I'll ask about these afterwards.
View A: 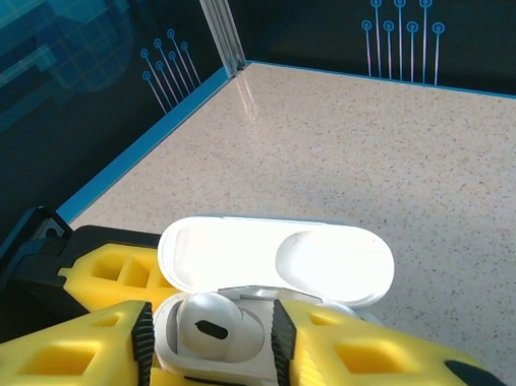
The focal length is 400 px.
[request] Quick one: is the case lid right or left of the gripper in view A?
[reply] Right.
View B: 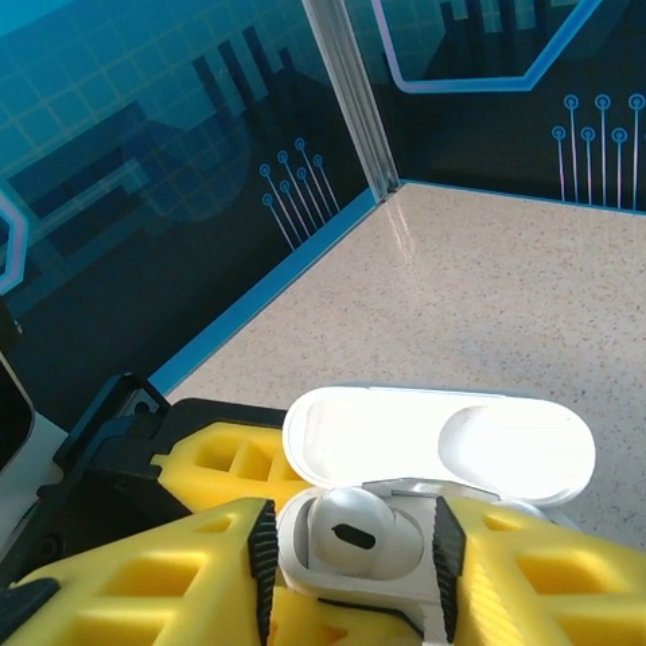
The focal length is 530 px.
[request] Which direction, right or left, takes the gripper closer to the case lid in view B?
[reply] Right.
